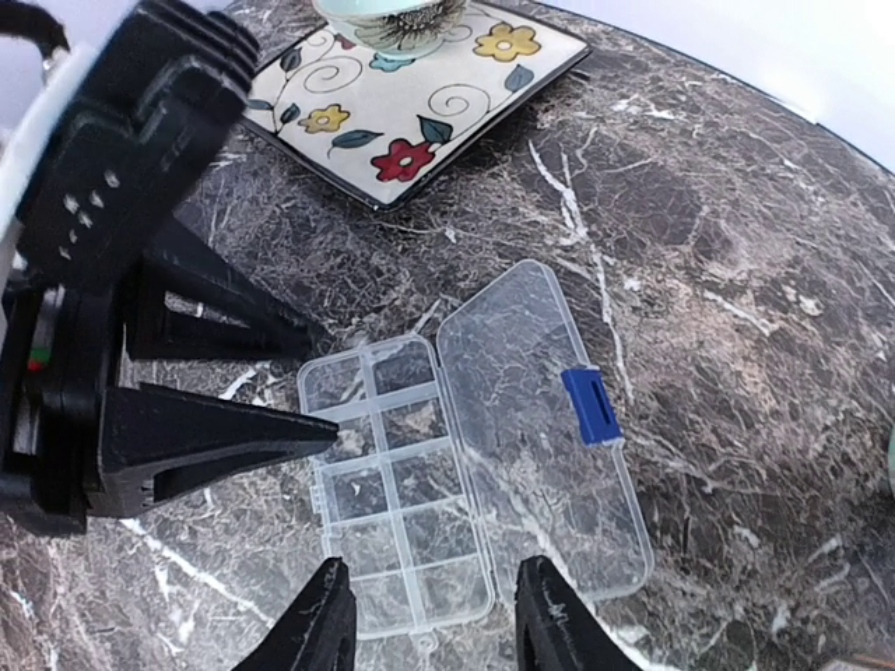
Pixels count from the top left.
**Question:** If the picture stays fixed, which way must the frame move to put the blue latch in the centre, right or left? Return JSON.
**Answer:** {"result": "right"}

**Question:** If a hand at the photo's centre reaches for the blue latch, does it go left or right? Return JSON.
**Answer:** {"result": "right"}

